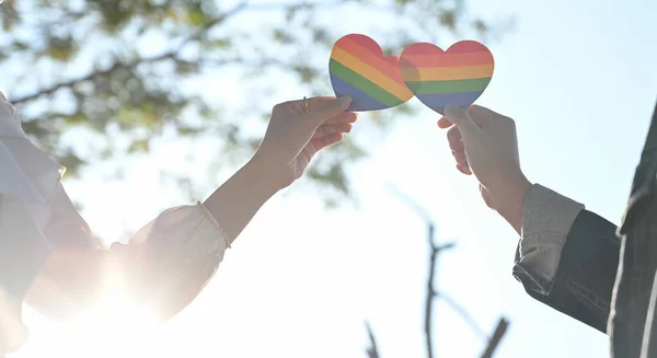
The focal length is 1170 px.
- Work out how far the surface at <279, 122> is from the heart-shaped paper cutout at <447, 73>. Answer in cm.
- 21 cm.
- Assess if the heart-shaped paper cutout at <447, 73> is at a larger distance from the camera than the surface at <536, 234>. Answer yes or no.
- Yes.
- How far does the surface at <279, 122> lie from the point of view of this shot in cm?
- 120 cm.
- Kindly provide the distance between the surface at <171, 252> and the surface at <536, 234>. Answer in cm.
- 33 cm.
